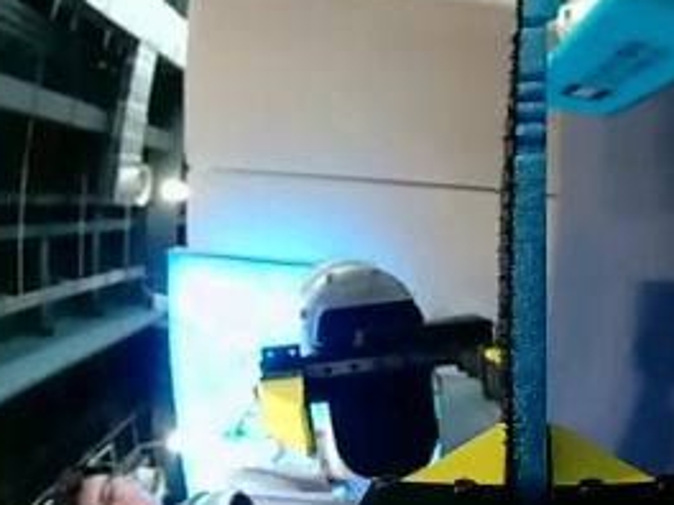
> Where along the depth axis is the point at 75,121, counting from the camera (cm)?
579.8 cm
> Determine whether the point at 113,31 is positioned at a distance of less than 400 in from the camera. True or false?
true
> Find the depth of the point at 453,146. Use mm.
1856 mm
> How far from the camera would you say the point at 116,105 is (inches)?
254.2 in
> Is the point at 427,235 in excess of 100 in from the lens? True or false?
false
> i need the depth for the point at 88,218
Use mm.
6594 mm
